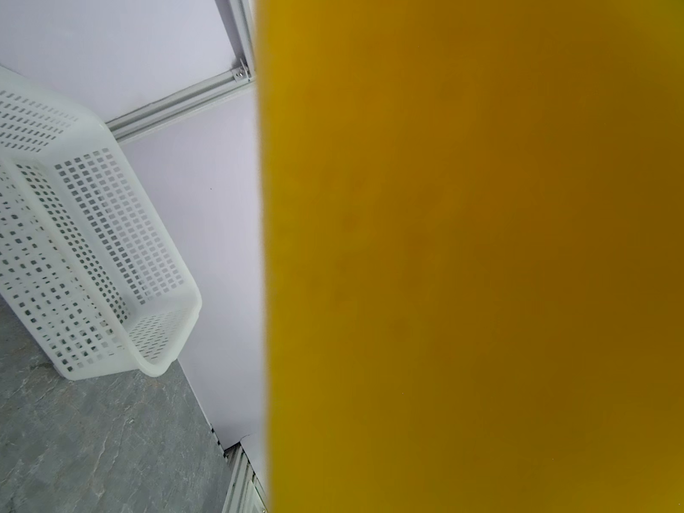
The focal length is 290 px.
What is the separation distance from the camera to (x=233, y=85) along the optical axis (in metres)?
0.63

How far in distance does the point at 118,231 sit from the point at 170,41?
1.063ft

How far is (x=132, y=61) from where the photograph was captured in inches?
19.26

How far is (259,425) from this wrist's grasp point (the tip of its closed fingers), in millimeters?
713

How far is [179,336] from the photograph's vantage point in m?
0.41

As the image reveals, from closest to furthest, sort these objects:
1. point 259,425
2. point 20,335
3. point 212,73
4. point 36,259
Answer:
point 36,259 → point 20,335 → point 212,73 → point 259,425

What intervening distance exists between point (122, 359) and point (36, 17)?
1.410ft

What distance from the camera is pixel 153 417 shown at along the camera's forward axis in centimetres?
44.5

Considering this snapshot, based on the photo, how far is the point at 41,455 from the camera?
0.28 m

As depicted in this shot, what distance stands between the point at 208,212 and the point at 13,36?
0.37 metres

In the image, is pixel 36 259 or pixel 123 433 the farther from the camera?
pixel 123 433

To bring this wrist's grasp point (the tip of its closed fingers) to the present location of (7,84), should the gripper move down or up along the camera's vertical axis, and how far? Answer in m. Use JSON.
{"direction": "up", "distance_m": 0.222}

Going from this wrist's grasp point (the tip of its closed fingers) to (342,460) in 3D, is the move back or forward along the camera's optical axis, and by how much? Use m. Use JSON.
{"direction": "back", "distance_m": 0.023}

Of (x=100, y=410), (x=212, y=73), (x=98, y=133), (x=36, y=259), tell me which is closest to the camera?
(x=36, y=259)

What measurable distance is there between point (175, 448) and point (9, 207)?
1.300 feet

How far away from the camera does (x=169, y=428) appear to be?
47.0cm

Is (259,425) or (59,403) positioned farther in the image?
(259,425)

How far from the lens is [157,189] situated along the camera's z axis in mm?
637

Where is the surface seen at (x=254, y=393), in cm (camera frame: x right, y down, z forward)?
(-21.3, 30.9, 69.0)

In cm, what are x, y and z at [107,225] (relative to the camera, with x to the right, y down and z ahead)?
(-40.2, -4.9, 47.3)

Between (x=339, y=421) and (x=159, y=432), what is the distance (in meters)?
0.51

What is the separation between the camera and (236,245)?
2.211 feet

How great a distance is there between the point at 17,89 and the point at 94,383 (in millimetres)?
339

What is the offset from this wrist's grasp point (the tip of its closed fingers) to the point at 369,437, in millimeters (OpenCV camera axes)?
(16, 25, 33)

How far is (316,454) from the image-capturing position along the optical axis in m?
0.07

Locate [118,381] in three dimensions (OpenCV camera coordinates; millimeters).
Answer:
(-326, 169, 406)

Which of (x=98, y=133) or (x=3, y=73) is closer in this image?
(x=3, y=73)
